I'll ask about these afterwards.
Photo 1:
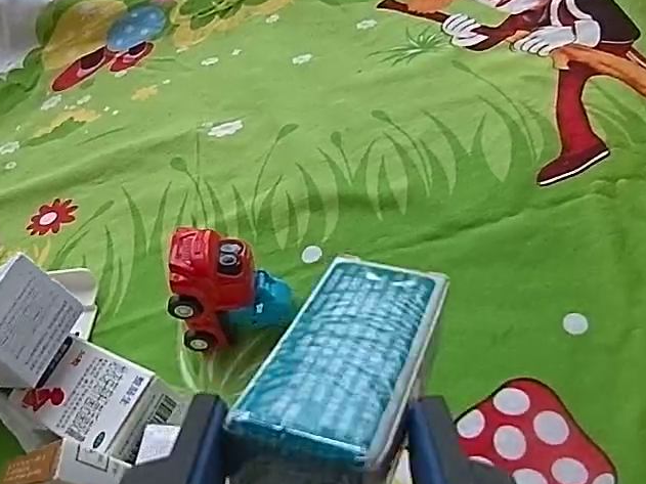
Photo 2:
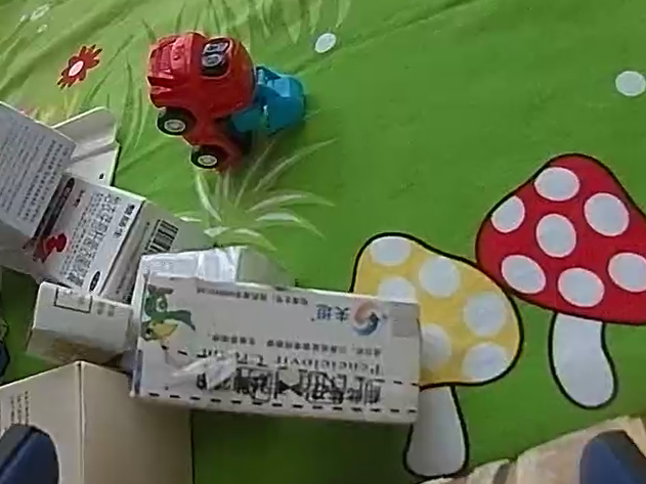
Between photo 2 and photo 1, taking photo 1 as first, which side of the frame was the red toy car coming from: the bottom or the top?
The bottom
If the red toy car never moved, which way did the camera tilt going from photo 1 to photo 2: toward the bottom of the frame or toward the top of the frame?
Toward the bottom of the frame
